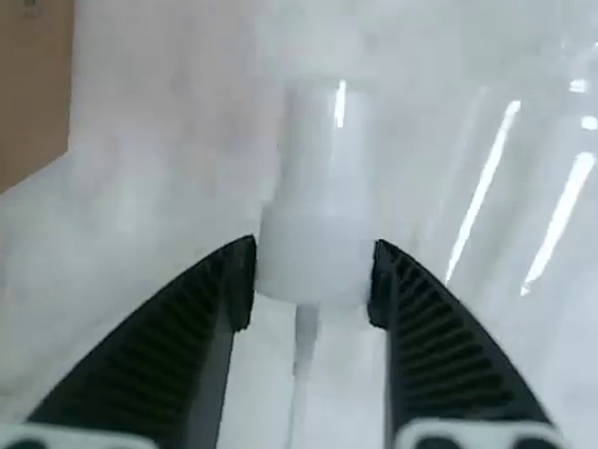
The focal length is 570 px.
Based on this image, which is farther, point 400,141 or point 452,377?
point 400,141

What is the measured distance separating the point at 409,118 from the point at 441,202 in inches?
1.07

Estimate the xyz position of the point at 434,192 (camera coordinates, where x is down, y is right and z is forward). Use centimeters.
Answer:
(-0.9, 4.1, 17.0)

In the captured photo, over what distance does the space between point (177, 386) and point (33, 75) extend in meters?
0.098

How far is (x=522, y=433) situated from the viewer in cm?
7.9

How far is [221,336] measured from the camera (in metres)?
0.114

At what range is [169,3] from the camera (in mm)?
157

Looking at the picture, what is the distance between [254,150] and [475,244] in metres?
0.073

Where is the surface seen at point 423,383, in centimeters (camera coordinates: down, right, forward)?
(2.5, 2.0, 9.3)

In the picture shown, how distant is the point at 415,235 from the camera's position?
17.4 cm

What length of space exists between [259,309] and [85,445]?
0.110 metres

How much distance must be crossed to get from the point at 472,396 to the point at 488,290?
0.096 metres

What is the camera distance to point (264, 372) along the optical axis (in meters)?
0.193

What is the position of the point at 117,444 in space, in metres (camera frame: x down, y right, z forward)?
(0.028, -0.023, 0.076)

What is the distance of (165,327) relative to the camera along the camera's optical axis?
107 mm

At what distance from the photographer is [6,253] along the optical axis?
18.3 centimetres

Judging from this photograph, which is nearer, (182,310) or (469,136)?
(182,310)

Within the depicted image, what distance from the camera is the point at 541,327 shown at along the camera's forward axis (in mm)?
183

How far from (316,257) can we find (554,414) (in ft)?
0.393

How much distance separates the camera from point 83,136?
0.559 feet
